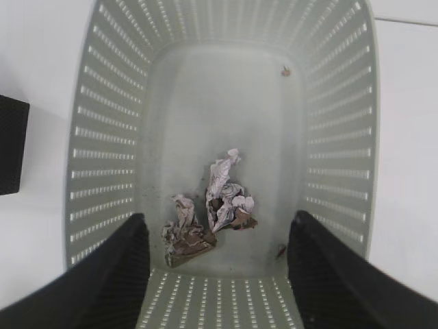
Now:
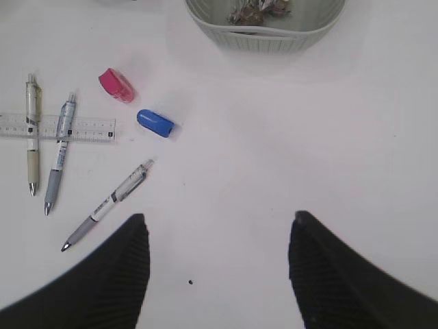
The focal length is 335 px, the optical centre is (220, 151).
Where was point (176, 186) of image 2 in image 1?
out of view
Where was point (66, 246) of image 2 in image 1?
out of view
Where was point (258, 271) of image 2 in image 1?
out of view
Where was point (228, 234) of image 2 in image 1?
out of view
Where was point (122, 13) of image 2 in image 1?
out of view
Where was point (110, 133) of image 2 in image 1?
out of view
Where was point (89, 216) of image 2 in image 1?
out of view
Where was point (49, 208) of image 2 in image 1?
out of view
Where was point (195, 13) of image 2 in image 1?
hidden
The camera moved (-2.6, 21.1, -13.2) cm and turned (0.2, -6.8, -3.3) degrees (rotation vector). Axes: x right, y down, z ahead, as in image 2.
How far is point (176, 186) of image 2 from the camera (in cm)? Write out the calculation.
In image 1: out of view, so can't triangulate
Depth ≈ 39.7 cm
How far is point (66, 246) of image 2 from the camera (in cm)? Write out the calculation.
In image 1: out of view, so can't triangulate
Depth ≈ 40.0 cm
